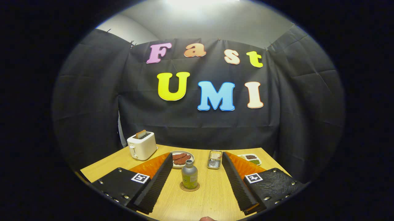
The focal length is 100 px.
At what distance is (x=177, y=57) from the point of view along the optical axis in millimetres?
901

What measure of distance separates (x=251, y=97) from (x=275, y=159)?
2.460 ft

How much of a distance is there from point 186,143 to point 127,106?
82.8 centimetres

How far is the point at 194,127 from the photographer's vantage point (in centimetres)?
92.9

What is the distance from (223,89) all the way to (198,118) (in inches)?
15.71

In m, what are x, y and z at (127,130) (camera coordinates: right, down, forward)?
(-0.885, 0.227, 1.004)

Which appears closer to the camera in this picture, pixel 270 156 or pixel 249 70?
pixel 270 156

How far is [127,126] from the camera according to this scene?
99.7 cm

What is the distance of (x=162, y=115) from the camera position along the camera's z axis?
95.4 centimetres

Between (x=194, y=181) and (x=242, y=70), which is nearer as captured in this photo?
(x=194, y=181)

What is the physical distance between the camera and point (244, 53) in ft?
2.747

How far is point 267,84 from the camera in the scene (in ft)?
2.725

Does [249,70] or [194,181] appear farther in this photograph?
[249,70]

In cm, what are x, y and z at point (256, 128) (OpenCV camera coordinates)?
(55.0, 14.9, 84.6)

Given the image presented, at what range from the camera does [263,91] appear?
0.836 metres

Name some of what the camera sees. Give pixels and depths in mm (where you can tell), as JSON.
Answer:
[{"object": "coaster", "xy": [187, 190]}, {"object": "desk", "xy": [209, 199]}, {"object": "cup", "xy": [214, 160], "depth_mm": 580}]

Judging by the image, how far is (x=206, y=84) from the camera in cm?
89.8

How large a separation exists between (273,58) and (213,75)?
0.830 meters
